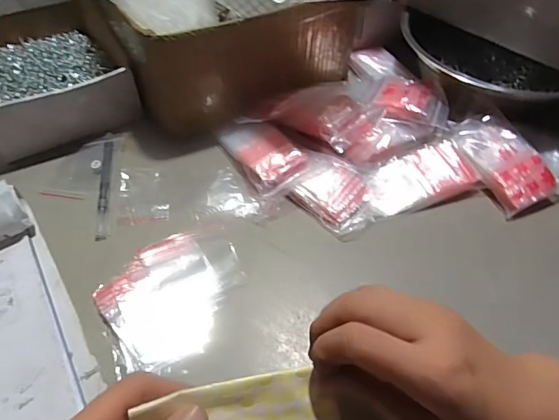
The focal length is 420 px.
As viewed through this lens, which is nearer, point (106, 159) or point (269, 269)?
point (269, 269)

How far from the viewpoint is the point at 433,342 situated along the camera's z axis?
21.8 centimetres

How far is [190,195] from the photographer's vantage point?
0.423 metres

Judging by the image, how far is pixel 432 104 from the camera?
0.462 m

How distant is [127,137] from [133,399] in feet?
1.074

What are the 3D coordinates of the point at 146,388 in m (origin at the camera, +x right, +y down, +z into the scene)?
(-0.076, 0.102, 0.239)

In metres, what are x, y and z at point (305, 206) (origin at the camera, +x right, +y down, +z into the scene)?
(0.026, -0.003, 0.407)

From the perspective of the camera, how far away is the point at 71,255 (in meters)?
0.375

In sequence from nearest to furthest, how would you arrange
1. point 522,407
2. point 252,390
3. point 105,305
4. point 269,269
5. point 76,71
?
point 522,407 < point 252,390 < point 105,305 < point 269,269 < point 76,71

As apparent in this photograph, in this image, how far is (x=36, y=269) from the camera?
36.0 centimetres

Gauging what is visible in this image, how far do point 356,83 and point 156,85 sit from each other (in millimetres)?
246

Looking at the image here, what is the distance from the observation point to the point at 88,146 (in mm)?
467

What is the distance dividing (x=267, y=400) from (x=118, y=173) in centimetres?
29.0

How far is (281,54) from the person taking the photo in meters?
0.459

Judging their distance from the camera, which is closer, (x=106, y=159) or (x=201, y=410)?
(x=201, y=410)

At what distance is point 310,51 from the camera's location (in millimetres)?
476

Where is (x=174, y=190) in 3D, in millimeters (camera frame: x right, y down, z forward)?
(-107, -20, 428)

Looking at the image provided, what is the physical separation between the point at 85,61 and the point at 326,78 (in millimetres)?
311

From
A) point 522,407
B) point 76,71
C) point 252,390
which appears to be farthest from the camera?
point 76,71

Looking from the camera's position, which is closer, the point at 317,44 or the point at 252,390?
the point at 252,390

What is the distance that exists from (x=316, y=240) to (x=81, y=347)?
0.214 m

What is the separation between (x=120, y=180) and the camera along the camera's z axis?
0.435 meters

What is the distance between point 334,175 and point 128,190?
0.689 ft
